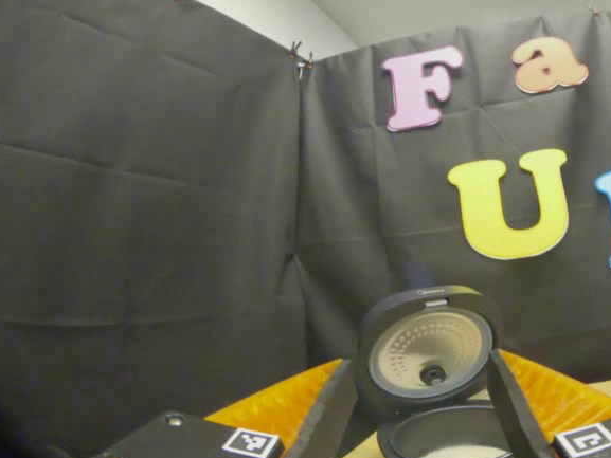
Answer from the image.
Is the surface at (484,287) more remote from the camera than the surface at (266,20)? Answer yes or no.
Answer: no
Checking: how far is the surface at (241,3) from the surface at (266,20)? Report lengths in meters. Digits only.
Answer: 0.269
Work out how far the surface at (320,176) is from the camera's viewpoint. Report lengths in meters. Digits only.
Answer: 1.178
